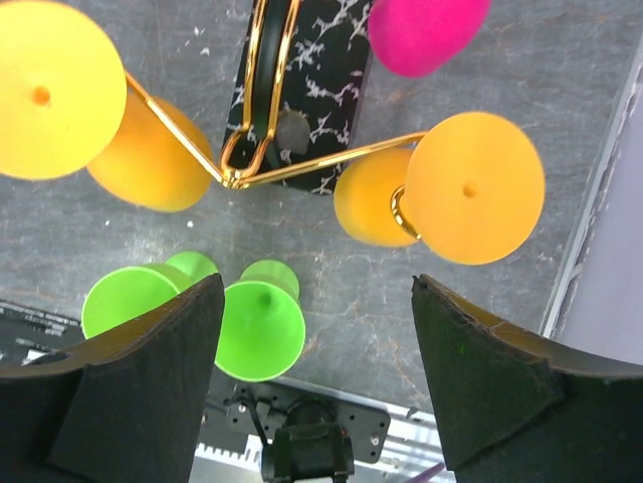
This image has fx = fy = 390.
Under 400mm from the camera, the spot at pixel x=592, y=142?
no
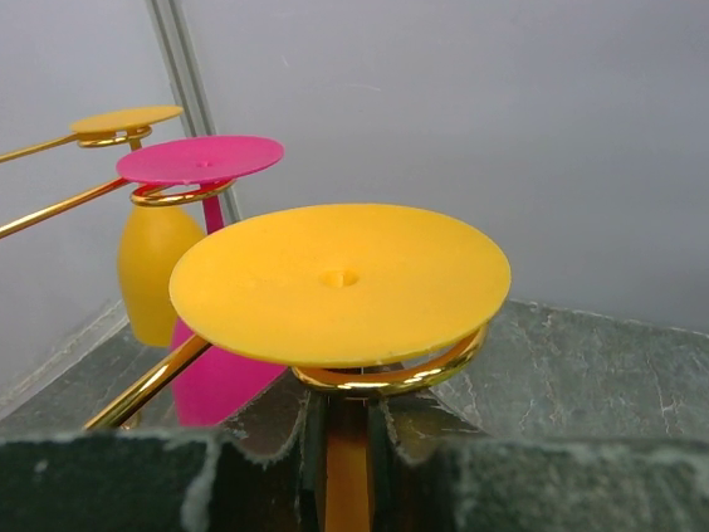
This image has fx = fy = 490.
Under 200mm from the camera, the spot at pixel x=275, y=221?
yes
